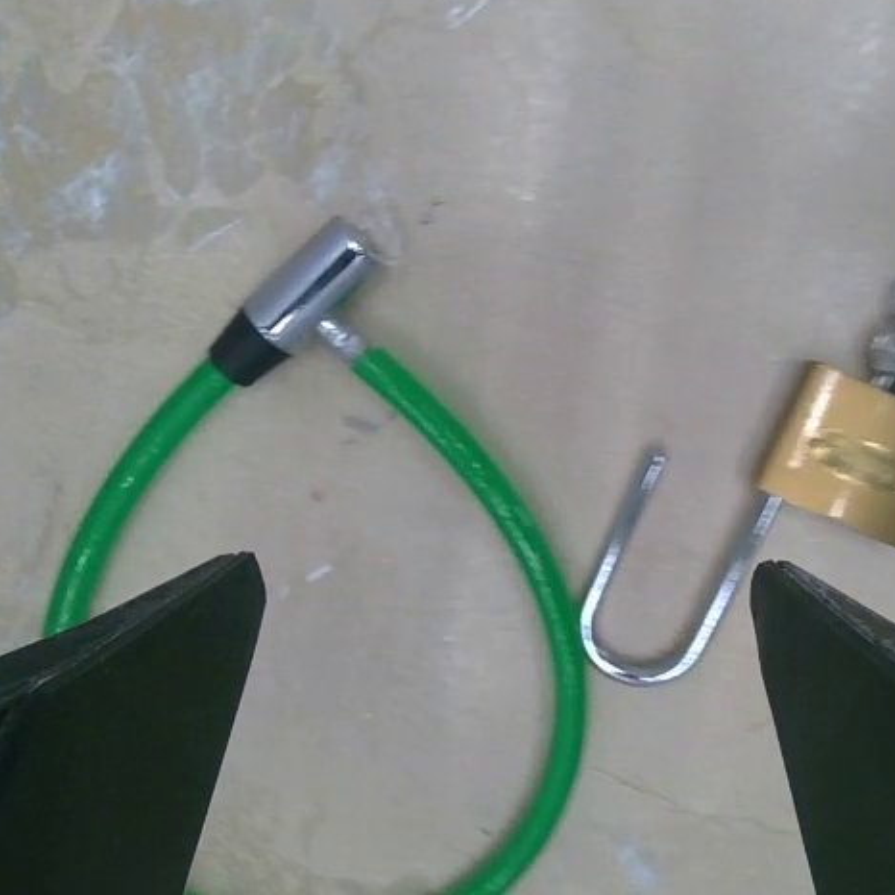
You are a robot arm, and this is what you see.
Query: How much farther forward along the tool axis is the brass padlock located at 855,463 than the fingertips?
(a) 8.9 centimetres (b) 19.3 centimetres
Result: a
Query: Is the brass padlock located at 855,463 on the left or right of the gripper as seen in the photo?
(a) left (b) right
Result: b
